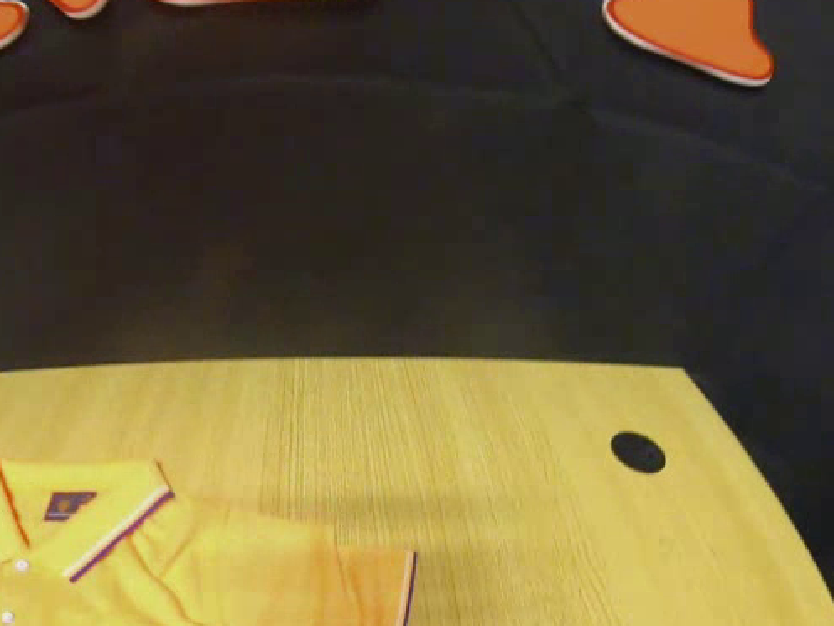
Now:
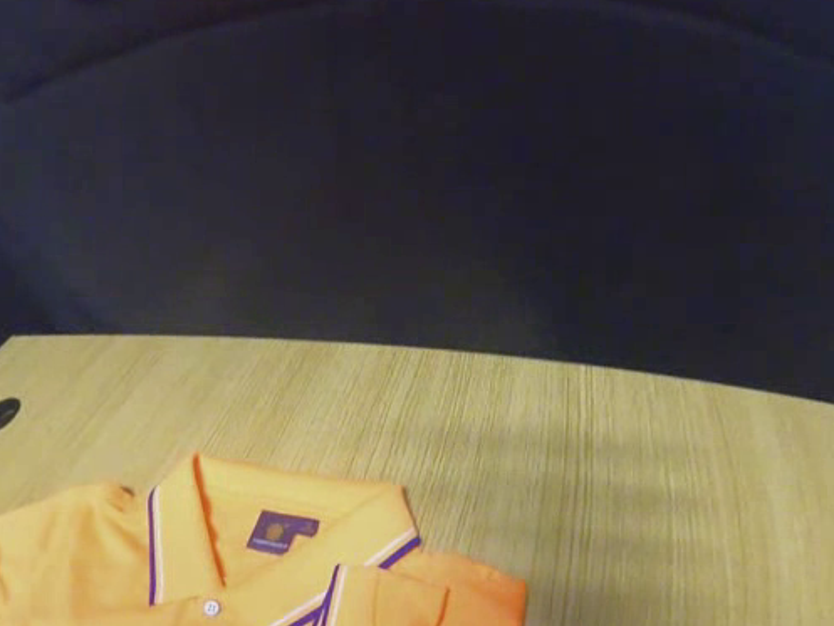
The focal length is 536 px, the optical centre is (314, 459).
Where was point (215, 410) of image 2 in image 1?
[7, 428]
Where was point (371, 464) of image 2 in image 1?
[133, 448]
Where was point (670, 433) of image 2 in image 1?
[367, 399]
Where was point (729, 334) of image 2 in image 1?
[409, 319]
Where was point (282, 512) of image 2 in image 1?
[67, 491]
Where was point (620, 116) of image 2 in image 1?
[300, 167]
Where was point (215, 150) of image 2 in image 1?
[7, 213]
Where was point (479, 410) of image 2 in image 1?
[212, 402]
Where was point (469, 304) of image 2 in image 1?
[198, 323]
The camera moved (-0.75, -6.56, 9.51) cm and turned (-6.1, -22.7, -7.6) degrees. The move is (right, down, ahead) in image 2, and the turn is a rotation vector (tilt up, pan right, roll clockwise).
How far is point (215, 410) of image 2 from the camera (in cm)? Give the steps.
Same point in image 1: (7, 428)
Lens distortion: too large to triangulate
Depth by eye ≈ 41.1 cm
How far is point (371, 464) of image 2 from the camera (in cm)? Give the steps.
Same point in image 1: (133, 448)
Lens distortion: small
Without the rotation = (133, 448) rotated by (6.1, 22.7, 7.6) degrees = (357, 383)
Shift in y = 383 - 464 = -81 px
Pixels from centre = 383 - 459 = -76 px
Depth = (focal length * move down - pixels from centre * move ahead) / shift = (536 * (-6.56) - (-76) * 9.51) / (-81) = (-3516.16 - (-722.76)) / (-81) = -2793.4 / (-81) = 34.5 cm
